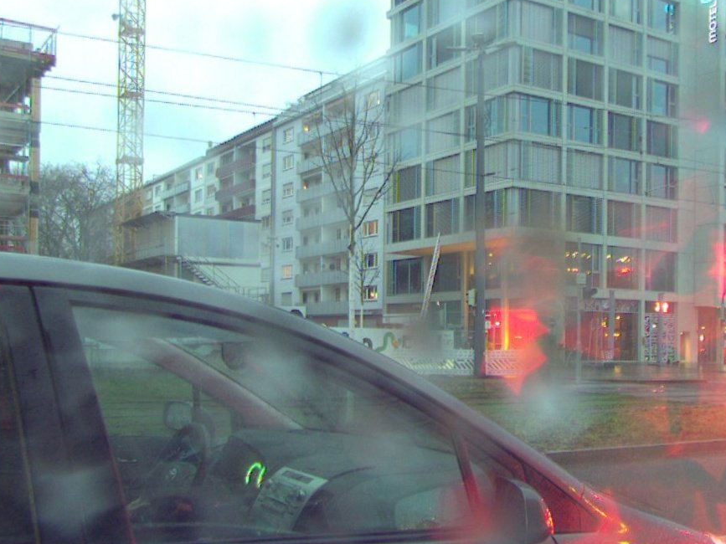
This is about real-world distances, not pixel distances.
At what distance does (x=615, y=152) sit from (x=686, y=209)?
8.49m

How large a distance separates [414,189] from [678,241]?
20933 mm

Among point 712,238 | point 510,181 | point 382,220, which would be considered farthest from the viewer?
point 382,220

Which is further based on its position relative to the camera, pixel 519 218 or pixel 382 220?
pixel 382 220

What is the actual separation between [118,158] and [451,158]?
26.1 metres

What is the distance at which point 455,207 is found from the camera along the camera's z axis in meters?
60.7

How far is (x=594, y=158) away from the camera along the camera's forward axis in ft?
202

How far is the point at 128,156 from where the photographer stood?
6595 cm

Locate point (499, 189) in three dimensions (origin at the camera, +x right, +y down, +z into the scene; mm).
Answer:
(9047, -5292, 57243)

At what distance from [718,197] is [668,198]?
370 centimetres

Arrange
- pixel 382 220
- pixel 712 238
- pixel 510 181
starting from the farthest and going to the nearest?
pixel 382 220, pixel 712 238, pixel 510 181

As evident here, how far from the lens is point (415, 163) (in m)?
65.2

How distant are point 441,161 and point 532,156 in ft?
23.4

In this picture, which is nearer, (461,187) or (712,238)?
(461,187)

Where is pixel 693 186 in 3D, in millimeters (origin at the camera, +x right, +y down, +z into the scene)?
(25472, -6279, 67259)

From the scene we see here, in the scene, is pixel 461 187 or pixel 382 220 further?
pixel 382 220

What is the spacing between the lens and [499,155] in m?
57.6

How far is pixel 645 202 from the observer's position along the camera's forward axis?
64.8 m

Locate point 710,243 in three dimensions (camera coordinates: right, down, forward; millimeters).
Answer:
(26409, -1922, 66147)

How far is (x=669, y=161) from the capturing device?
66.7 m

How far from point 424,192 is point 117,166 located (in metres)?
24.7

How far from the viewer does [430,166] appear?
63710mm

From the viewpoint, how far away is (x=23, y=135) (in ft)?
139
